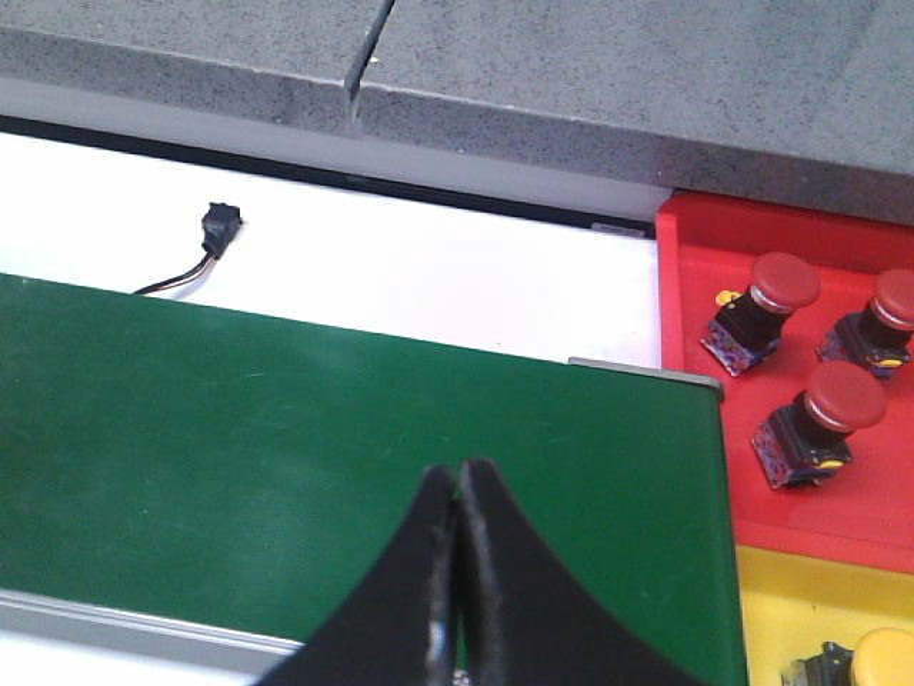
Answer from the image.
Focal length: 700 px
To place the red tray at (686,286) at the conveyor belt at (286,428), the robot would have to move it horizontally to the left in the image.
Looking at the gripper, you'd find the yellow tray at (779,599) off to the right in this shot.
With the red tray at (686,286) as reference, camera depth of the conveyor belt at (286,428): closer.
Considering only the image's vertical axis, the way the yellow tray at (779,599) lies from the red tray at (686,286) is down.
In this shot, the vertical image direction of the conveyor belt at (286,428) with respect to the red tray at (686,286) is down.
